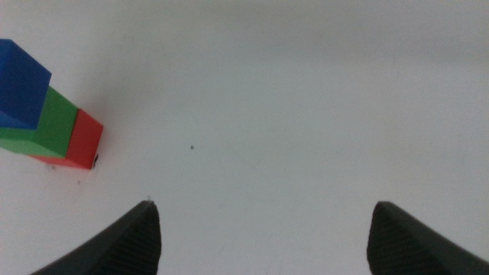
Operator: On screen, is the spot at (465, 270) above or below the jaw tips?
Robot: The spot at (465, 270) appears below the jaw tips in the camera image.
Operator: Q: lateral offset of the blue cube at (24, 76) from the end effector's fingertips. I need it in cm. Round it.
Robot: It's 17 centimeters left.
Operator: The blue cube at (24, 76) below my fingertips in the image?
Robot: No.
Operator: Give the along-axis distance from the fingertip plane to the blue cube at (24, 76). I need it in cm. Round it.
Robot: 16 centimeters.
